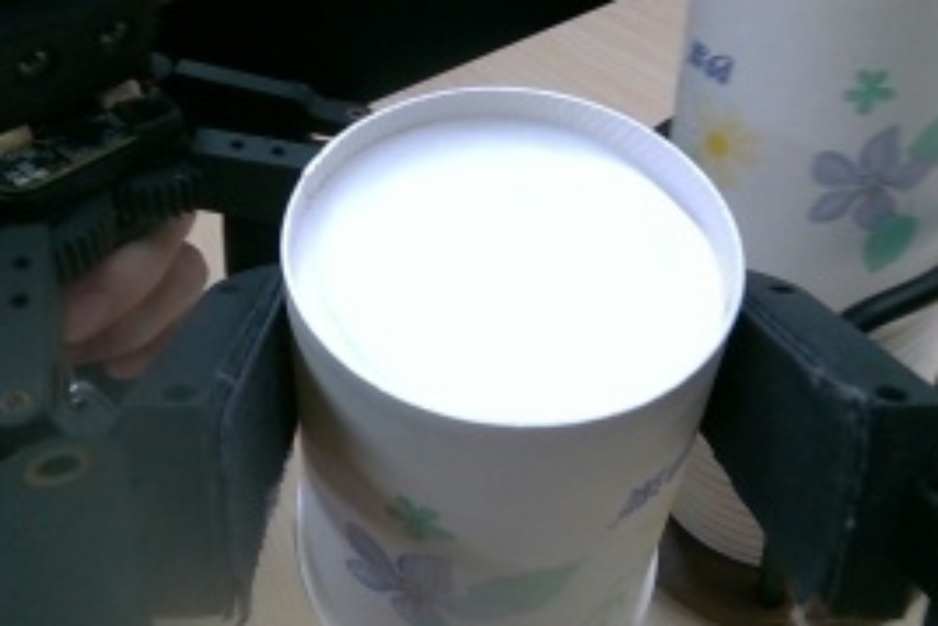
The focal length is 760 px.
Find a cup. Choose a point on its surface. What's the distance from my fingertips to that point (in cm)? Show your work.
Where the fingertips would meet: pixel (489, 316), depth: about 11.2 cm
Cup: pixel (516, 264), depth: about 8.7 cm
Ahead = object depth - fingertip depth = 8.7 - 11.2 = -2.5 cm
Right of the fingertips: about 0.1 cm
Down from the fingertips: about -0.7 cm
Total distance = sqrt(ahead^2 + right^2 + down^2) = sqrt((-2.5)^2 + 0.1^2 + (-0.7)^2) = 2.6 cm
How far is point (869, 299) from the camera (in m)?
0.152
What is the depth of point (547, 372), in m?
0.079
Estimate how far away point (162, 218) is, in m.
0.189
